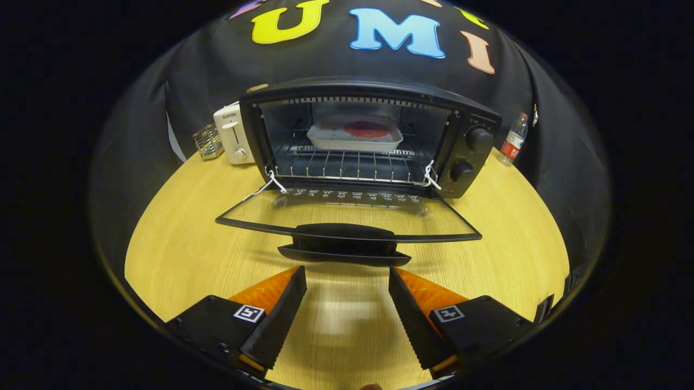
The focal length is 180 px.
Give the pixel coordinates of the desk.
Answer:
(179, 249)

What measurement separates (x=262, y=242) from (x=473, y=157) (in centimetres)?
30.6

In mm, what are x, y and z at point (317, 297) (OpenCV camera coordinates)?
(-36, 118, 150)

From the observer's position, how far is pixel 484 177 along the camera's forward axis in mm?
326

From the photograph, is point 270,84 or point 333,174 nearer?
point 333,174

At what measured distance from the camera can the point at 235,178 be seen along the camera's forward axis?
297 millimetres

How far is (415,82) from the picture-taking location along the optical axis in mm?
474

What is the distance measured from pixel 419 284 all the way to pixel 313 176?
0.192m

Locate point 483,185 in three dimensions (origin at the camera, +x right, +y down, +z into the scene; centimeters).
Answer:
(28.9, -3.1, 30.3)

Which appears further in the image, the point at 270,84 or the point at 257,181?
the point at 270,84

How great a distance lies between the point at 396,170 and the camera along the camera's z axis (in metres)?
0.247

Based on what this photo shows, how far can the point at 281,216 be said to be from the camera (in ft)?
0.700

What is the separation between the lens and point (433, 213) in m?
0.234

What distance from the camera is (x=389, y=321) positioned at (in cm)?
12.8

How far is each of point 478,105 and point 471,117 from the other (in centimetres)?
2.6

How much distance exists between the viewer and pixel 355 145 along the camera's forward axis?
26.8cm

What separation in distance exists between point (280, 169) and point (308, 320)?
22.1 centimetres

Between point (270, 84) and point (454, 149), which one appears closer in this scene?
point (454, 149)
